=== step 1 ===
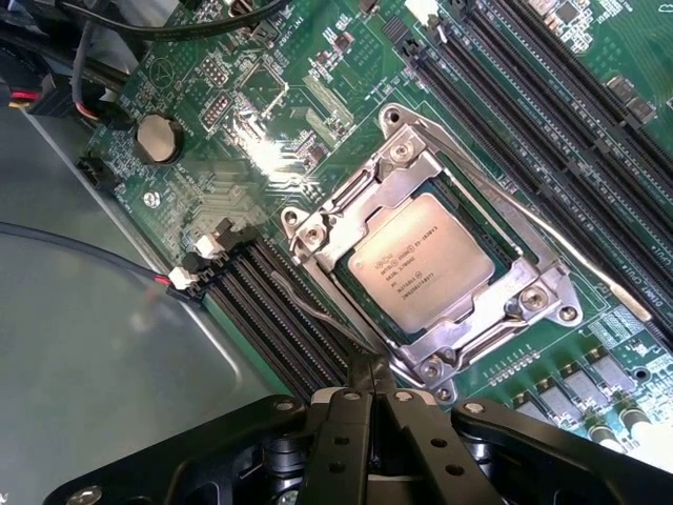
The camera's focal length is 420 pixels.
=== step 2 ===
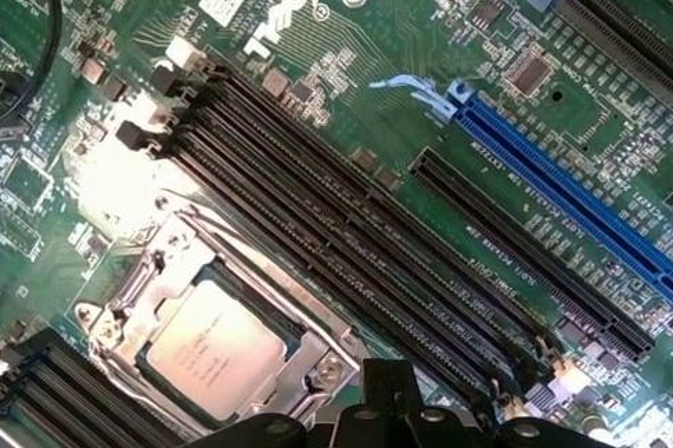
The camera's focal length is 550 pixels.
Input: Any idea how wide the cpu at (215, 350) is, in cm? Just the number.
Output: 3.8
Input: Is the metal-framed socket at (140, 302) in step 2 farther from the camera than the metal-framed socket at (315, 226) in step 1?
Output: yes
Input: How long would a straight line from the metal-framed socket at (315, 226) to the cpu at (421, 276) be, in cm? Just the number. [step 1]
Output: 4.5
